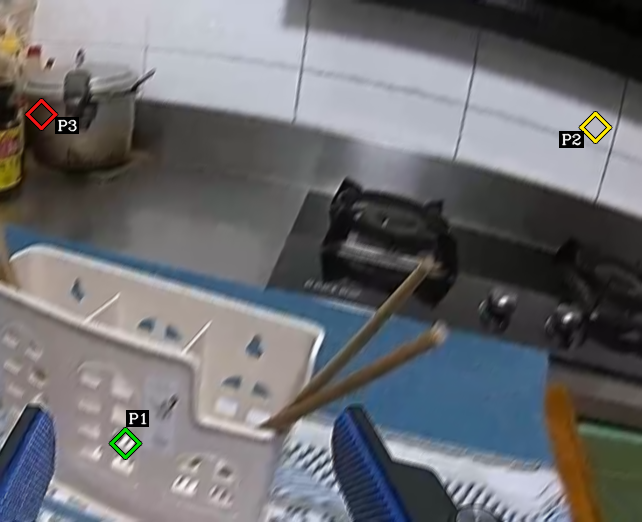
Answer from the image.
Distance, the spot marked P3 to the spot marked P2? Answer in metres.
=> around 1.075 meters
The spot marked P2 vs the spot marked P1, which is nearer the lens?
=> the spot marked P1
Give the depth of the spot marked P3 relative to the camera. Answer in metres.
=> around 0.856 meters
